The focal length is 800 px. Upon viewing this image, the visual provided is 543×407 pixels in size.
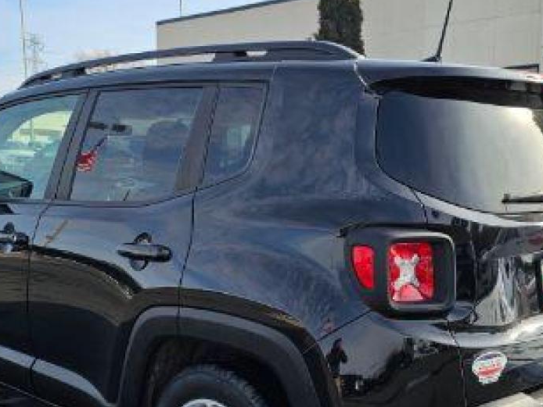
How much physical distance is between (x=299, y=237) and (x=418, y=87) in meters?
0.69

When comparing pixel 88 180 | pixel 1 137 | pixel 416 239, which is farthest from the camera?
pixel 1 137

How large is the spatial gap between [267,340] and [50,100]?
203 centimetres

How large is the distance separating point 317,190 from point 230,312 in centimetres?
53

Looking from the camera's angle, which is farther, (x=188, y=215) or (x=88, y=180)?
(x=88, y=180)

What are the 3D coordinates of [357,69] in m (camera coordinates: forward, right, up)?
(2.84, 0.31, 0.47)

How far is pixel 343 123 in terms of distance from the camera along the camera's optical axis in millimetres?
2761

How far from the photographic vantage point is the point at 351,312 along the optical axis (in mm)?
2496

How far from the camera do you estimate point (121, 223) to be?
3.30 metres

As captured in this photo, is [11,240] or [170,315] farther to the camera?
[11,240]

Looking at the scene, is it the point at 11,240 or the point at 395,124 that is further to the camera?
the point at 11,240

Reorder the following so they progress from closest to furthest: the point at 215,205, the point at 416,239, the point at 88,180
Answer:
the point at 416,239
the point at 215,205
the point at 88,180

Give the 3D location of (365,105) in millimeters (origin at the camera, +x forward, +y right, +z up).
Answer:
(2749, 323, 335)

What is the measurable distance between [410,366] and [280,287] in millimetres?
508

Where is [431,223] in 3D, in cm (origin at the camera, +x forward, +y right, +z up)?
(253, 51, -6)

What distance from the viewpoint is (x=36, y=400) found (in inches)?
152

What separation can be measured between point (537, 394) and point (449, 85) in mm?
1133

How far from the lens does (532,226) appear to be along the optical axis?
277 centimetres

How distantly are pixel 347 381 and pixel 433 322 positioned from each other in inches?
12.8

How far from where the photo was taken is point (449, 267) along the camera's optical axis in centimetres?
253

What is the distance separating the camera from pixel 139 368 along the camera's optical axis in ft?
10.4

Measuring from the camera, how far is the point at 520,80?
3.04 metres

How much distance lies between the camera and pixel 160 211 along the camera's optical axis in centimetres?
316
